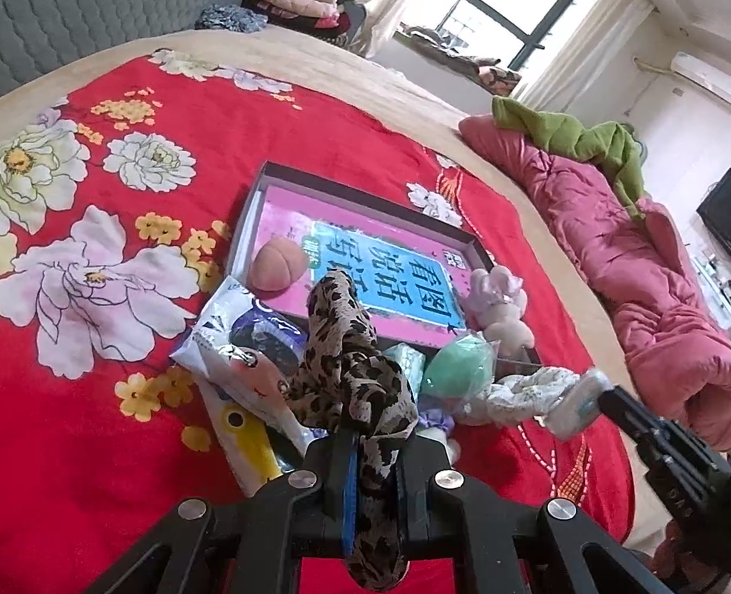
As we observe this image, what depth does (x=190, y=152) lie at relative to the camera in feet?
1.151

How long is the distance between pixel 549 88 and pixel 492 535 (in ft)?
11.213

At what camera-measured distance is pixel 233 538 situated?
58mm

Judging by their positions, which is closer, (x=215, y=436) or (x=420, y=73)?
(x=215, y=436)

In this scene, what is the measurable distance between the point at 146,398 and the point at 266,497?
0.145 meters

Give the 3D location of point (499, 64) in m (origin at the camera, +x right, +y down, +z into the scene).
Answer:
(1.134, -2.045, 2.508)

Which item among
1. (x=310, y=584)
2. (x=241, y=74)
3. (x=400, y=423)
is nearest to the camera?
(x=400, y=423)

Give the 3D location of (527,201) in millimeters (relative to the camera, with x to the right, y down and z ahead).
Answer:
(489, -294, 990)

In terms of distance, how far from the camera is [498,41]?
2.830 m

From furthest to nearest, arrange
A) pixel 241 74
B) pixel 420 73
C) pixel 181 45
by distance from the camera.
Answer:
pixel 420 73 → pixel 181 45 → pixel 241 74

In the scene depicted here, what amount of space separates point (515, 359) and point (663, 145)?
127.56 inches

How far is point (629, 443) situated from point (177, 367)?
56.7cm

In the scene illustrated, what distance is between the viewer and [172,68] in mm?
461

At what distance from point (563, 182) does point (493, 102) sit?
356 millimetres

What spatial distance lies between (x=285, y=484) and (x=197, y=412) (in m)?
0.140

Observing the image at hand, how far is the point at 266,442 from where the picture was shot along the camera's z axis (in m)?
0.183

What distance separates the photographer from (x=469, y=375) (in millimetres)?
238

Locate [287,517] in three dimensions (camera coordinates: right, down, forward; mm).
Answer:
(-16, 44, 61)

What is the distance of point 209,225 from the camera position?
0.297 metres

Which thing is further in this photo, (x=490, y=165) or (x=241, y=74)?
(x=490, y=165)

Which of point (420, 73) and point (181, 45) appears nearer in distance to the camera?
point (181, 45)

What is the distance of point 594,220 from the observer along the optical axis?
2.850 feet

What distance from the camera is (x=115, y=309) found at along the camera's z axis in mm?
180
